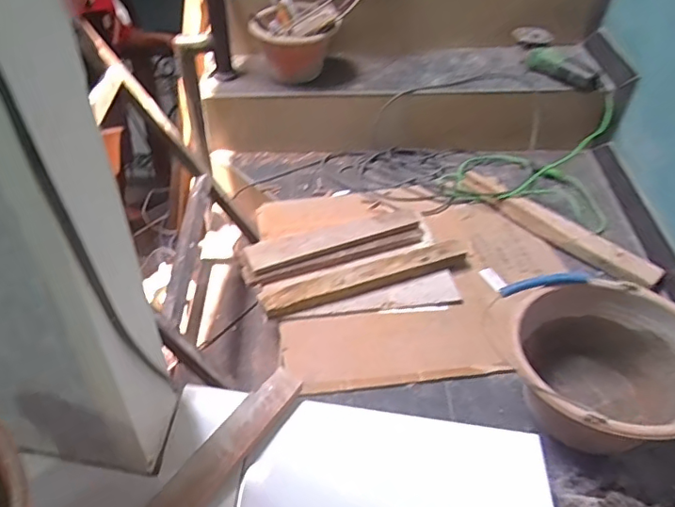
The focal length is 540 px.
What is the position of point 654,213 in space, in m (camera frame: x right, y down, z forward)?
(0.734, -0.100, 1.460)

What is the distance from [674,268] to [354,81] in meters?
0.924

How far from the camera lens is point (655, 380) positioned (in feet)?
3.608

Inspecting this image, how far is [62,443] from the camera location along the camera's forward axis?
0.719 meters

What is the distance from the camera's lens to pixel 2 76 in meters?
0.324

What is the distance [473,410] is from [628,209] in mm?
761

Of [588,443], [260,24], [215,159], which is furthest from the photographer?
[215,159]

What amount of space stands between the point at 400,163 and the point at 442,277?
0.486m

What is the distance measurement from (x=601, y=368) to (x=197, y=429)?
78.7 centimetres

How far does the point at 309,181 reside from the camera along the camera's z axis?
162.0cm

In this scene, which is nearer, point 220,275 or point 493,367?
point 493,367

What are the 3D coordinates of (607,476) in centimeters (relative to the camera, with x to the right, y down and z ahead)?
(45.0, 38.1, 106.2)

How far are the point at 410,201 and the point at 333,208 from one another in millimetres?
214

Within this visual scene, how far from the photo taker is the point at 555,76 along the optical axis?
164.5 centimetres

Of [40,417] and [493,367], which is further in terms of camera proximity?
[493,367]

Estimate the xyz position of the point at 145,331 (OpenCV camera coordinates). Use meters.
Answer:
(-0.232, 0.095, 0.627)

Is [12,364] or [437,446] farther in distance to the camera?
[437,446]

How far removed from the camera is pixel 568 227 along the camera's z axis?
57.37 inches

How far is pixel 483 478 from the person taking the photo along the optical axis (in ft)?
2.579

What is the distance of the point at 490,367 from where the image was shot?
1.187 meters

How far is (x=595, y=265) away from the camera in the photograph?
4.626 ft

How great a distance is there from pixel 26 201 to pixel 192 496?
1.573 ft

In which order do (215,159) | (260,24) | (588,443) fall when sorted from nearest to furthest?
(588,443)
(260,24)
(215,159)
